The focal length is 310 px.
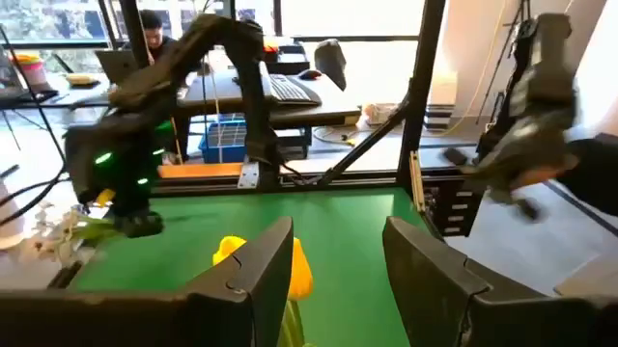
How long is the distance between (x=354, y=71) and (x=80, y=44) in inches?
106.85

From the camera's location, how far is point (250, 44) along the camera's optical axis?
1.944ft

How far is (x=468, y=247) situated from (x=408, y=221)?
146.3 centimetres

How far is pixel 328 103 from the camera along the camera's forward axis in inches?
50.28

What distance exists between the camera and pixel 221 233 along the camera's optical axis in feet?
2.26

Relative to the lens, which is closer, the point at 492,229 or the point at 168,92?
the point at 168,92

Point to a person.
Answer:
(150, 30)

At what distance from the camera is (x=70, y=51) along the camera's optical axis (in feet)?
9.57

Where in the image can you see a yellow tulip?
(300, 270)

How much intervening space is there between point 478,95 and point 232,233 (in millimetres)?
3570

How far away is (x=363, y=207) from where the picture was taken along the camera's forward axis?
775 mm

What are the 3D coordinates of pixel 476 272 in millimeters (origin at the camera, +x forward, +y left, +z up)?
(67, -35, -21)

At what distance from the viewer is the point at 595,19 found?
2648 mm

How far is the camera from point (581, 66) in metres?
2.78

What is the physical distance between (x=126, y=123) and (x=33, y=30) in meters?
3.50

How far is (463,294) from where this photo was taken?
6.1cm

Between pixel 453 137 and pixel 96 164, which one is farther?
pixel 453 137

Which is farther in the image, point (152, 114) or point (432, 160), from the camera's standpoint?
point (432, 160)

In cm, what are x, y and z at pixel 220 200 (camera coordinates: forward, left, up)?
(79.8, 23.3, -5.9)
